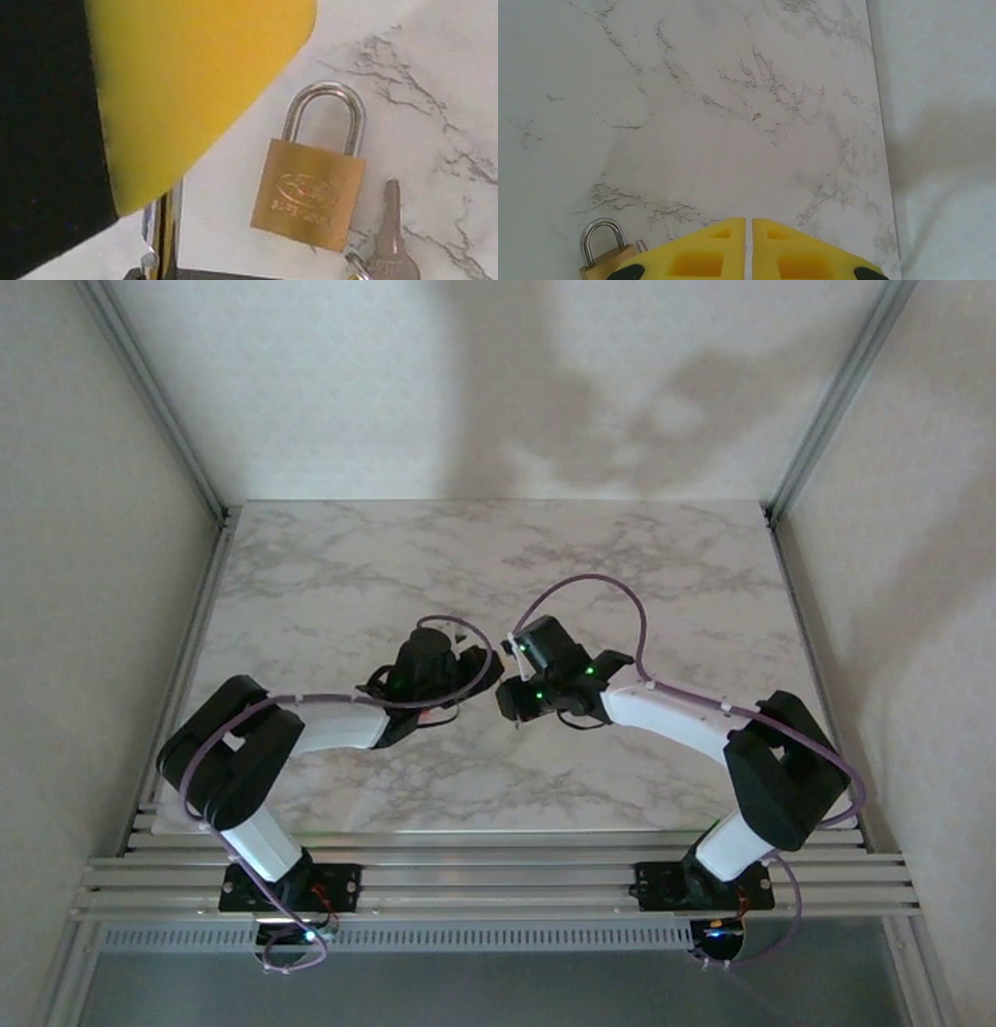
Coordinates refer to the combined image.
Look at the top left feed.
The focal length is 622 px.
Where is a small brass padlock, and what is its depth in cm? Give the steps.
Pixel: (306, 188)
Edge pixels: (296, 239), (335, 84)
Apparent span = √((335 − 296)² + (239 − 84)²) = 160 px
True span ≈ 4.2 cm
Distance from the camera = focal length × true span ÷ apparent span = 622 × 4.2 ÷ 160 = 16.3 cm
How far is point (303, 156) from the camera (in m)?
0.156
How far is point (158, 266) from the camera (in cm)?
8.4
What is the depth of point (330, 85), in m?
0.165
